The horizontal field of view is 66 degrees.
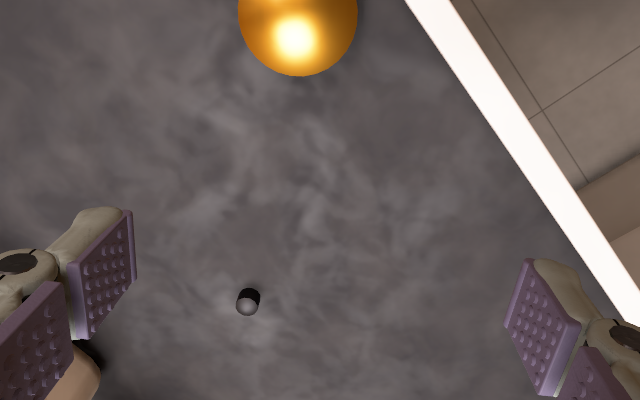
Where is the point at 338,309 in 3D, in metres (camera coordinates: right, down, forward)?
(0.013, 0.079, 0.357)

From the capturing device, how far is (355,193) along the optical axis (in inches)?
12.45

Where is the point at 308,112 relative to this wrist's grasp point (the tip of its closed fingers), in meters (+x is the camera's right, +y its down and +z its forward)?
(-0.008, -0.071, 0.157)

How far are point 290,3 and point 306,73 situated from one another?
3.8 cm

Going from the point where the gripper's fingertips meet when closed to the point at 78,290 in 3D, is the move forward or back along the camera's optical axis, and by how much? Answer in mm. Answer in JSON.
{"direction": "back", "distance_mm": 27}

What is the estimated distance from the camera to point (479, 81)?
0.884 feet

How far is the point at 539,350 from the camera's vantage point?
11.8 centimetres

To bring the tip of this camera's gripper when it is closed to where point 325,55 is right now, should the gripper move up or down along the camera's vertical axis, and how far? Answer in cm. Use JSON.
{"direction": "up", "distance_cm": 9.7}

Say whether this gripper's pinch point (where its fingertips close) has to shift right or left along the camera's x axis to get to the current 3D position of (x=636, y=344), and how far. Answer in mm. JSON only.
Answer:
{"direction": "right", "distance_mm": 64}

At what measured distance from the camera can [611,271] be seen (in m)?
0.315

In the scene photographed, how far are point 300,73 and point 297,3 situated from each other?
0.038 meters

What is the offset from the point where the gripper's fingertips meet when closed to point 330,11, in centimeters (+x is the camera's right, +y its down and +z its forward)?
(0.4, -11.5, 11.3)

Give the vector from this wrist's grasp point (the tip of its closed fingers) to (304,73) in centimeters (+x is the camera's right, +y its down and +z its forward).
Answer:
(-1.0, -8.9, 13.4)

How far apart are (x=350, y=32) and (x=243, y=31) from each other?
0.058 meters

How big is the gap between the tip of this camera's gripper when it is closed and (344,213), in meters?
0.185

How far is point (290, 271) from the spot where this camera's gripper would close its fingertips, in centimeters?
21.0

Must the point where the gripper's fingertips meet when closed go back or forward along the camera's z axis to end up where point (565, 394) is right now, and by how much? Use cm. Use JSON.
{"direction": "back", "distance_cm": 3.3}

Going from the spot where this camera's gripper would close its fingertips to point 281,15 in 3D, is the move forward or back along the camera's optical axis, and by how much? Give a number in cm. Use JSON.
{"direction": "forward", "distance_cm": 11.4}

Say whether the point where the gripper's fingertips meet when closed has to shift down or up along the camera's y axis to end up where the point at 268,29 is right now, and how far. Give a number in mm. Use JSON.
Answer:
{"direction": "up", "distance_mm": 108}

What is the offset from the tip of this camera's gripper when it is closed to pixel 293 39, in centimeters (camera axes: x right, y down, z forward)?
(-1.5, -10.3, 11.9)
